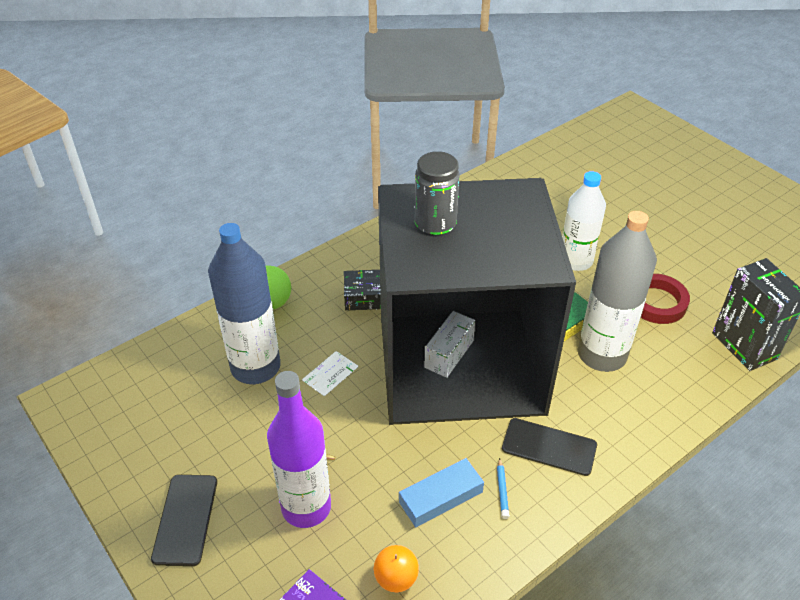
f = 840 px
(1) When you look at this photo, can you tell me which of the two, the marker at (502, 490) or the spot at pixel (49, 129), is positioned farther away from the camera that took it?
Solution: The spot at pixel (49, 129)
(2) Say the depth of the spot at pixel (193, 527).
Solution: 1.23 m
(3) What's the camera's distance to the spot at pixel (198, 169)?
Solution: 3.08 m
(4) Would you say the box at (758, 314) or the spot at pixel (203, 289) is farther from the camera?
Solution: The spot at pixel (203, 289)
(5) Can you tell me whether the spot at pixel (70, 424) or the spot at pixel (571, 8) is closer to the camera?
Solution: The spot at pixel (70, 424)
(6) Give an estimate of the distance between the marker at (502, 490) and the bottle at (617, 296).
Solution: 0.35 m
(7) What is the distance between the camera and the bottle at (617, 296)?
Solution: 1.32 m
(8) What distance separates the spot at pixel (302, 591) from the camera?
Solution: 1.15 m
